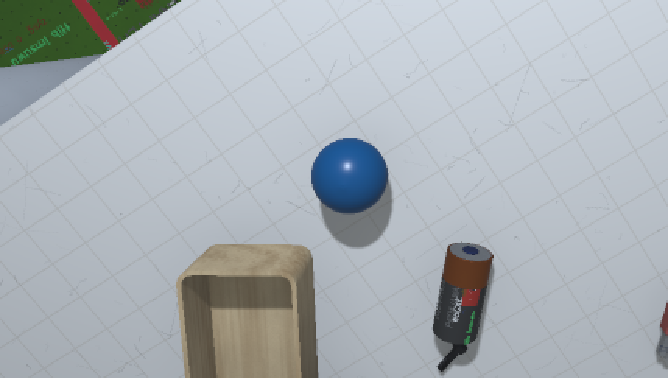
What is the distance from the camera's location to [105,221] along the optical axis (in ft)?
1.249

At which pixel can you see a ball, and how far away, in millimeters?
(349, 176), 303 millimeters

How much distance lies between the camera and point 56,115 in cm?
36.7

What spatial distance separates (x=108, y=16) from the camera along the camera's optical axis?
1176mm

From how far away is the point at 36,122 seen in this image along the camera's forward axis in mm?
370

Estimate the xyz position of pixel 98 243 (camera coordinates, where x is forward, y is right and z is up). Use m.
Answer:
(0.386, -0.129, -0.029)

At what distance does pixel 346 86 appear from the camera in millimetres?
329

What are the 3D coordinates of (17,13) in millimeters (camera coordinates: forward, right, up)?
(1208, -551, 322)

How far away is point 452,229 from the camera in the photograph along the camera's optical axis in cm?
34.1

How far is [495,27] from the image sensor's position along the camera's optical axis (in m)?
0.304

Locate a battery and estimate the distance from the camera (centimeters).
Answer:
[463, 293], 32.3 centimeters

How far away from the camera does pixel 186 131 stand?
0.355 m

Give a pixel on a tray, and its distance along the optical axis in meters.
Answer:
[249,336], 0.382 meters

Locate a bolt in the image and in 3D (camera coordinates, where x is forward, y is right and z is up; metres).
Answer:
[452, 357], at (0.357, 0.071, -0.099)
